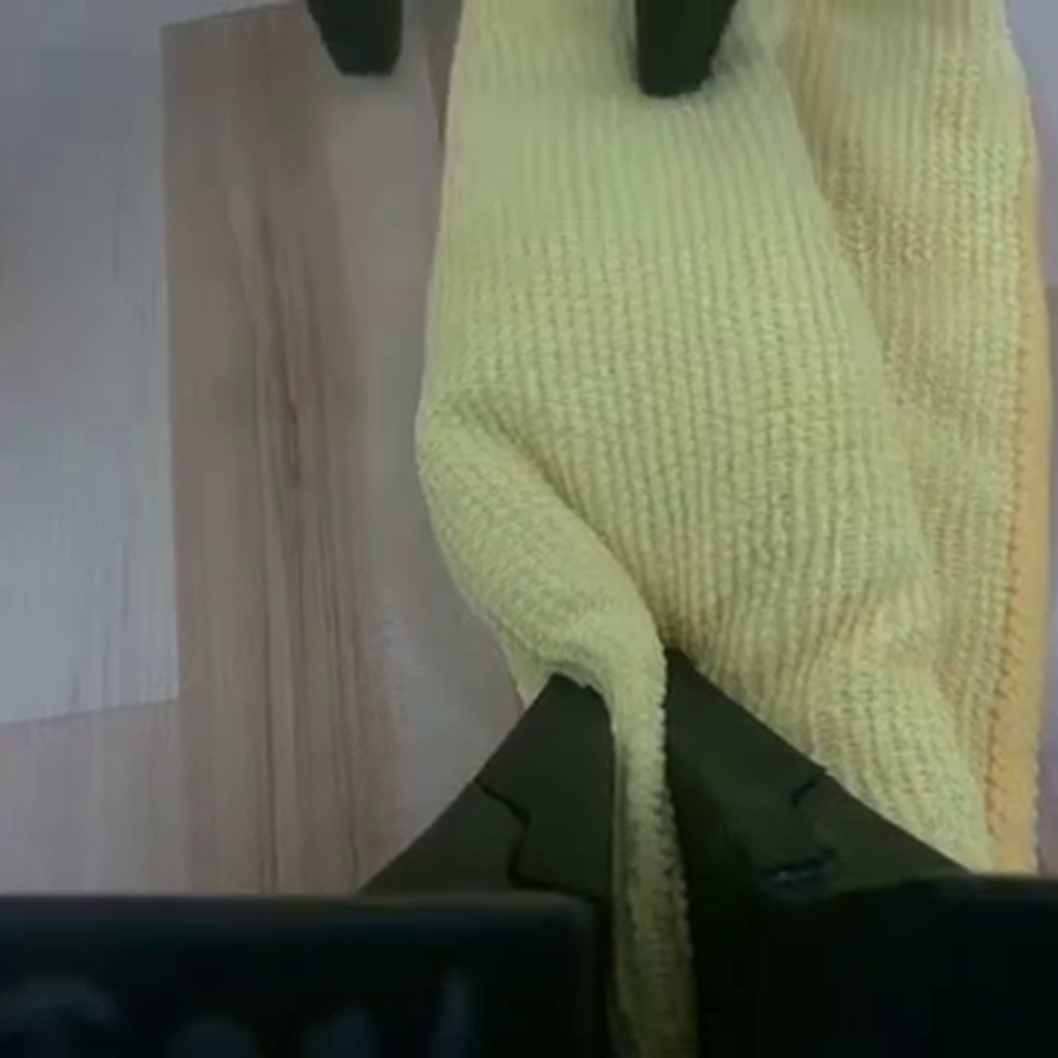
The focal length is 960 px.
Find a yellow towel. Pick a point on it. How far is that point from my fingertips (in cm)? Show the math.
Where the fingertips would meet: pixel (604, 694), depth ≈ 10.9 cm
Yellow towel: pixel (733, 421), depth ≈ 10.1 cm
Forward = object depth − fingertip depth = 10.1 − 10.9 = -0.8 cm
Right of the fingertips ≈ 1.3 cm
Down from the fingertips ≈ -3.0 cm
Straight-line distance = √(forward² + right² + down²) = √((-0.8)² + 1.3² + (-3.0)²) = 3.4 cm
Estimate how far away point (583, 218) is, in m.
0.112
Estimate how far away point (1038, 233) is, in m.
0.120
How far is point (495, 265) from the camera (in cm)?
11.3
